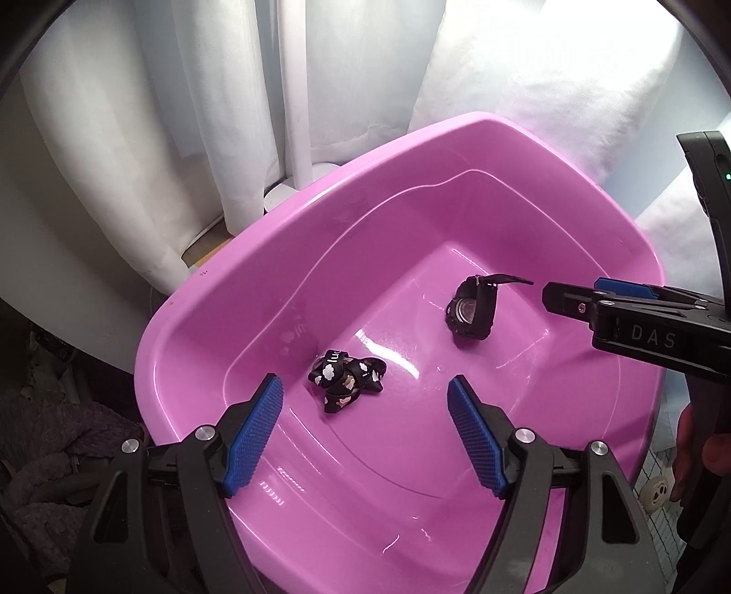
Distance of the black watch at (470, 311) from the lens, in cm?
The black watch at (470, 311) sits about 27.8 centimetres away.
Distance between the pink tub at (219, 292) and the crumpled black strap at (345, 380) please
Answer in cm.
Estimated: 15.1 centimetres.
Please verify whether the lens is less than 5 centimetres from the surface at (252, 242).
No
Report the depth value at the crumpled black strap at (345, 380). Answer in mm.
Somewhere near 242 millimetres.
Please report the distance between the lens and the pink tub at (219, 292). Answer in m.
0.119 metres from the camera.
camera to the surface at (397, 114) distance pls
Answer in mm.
I'd estimate 355 millimetres.
